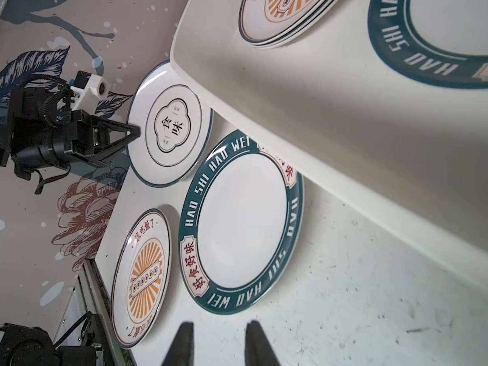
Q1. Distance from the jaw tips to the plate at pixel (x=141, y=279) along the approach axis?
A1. Approximately 23.8 centimetres.

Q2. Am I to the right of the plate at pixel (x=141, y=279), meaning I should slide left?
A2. yes

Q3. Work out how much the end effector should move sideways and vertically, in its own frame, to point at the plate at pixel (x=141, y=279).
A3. 11.2 centimetres left, 22.0 centimetres down.

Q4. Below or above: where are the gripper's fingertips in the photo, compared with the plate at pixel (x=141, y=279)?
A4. Below.

